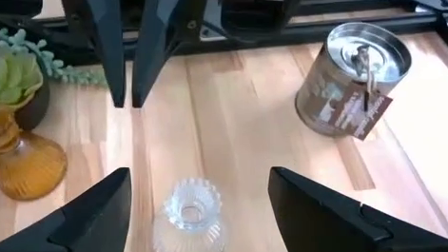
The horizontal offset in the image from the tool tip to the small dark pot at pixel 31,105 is 0.15 metres to the left.
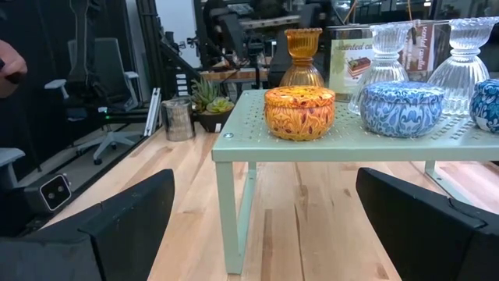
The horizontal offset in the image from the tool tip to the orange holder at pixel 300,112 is 0.03 metres to the right.
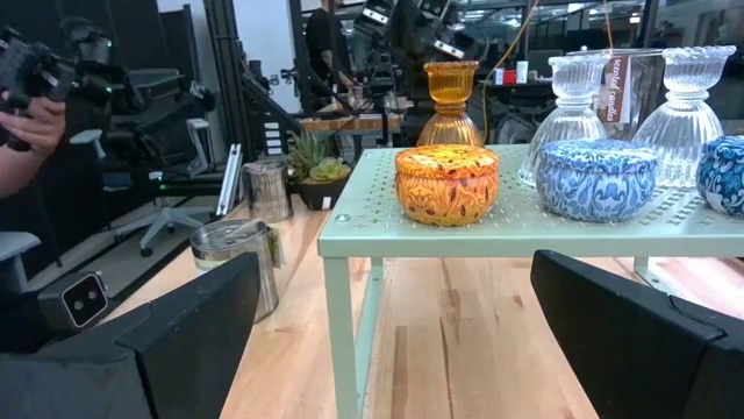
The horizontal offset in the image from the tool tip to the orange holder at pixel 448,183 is 0.03 metres to the right.
